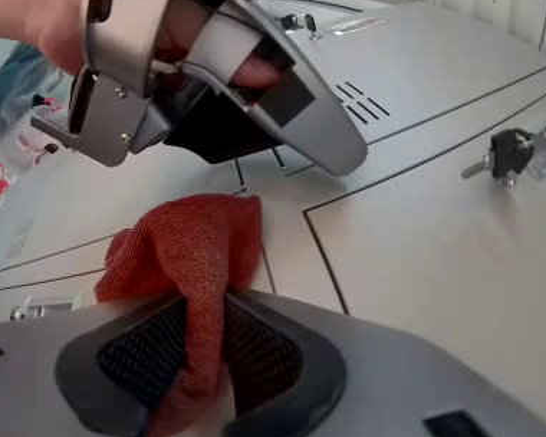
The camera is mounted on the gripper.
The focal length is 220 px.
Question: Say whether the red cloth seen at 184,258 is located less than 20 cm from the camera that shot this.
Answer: Yes.

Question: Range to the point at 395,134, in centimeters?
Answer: The camera is 15.5 cm from the point at 395,134.

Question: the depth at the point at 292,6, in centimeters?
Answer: That's 194.5 cm.

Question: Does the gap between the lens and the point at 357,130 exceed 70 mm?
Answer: Yes.

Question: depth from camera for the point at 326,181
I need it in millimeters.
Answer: Close to 147 mm.

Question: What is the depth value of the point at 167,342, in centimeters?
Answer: I'd estimate 6.7 cm.

